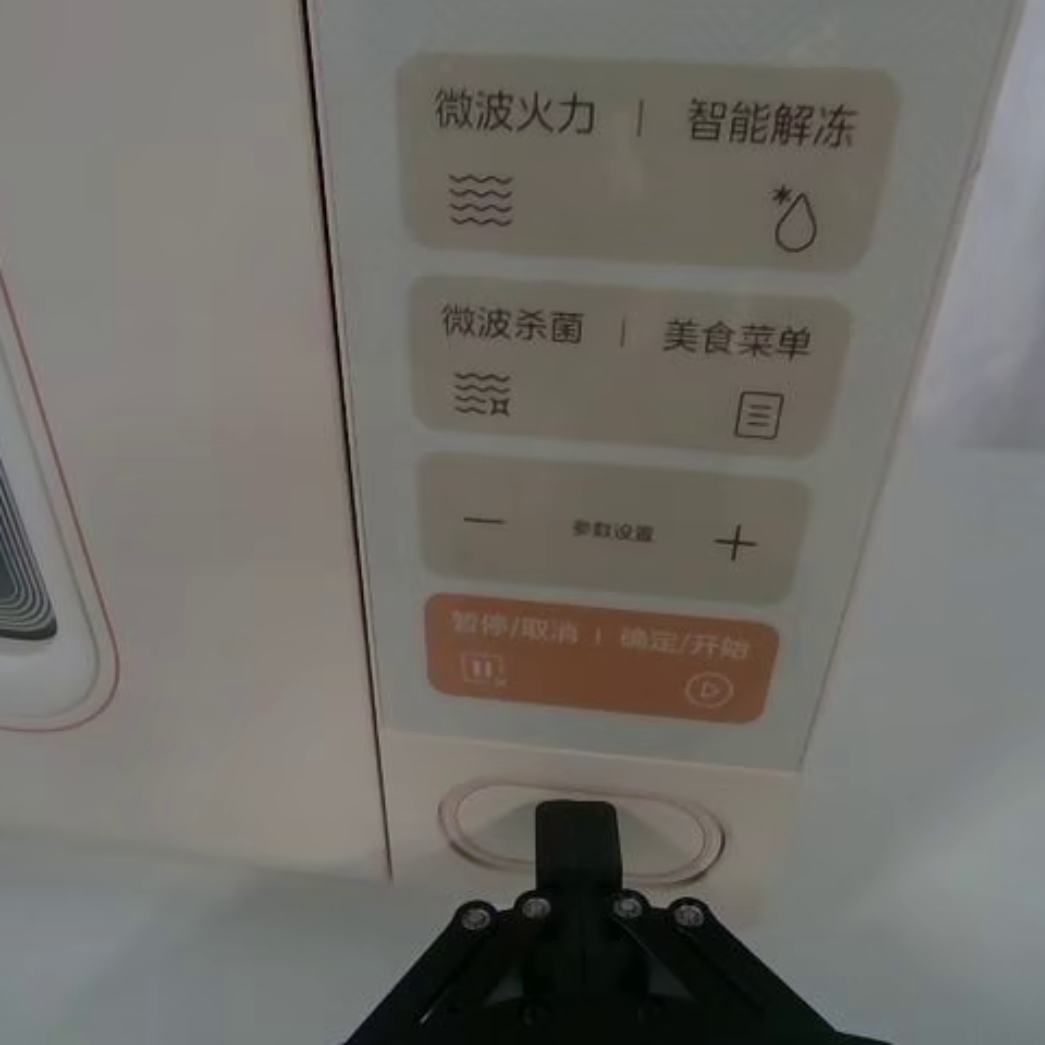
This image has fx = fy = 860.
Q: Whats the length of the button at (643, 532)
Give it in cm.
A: approximately 5.7 centimeters
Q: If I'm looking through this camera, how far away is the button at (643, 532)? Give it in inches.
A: approximately 5.1 inches
